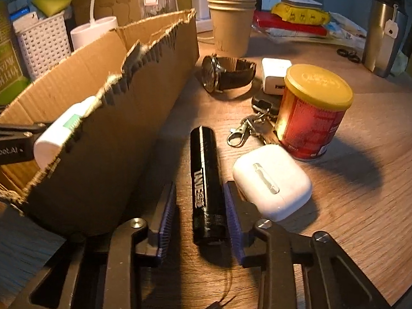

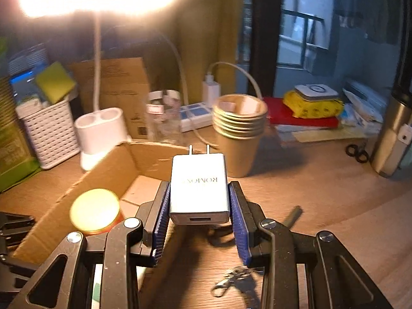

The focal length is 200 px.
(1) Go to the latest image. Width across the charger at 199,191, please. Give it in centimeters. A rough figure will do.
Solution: 3 cm
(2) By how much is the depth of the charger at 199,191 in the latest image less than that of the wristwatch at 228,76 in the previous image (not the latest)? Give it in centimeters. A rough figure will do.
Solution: 9 cm
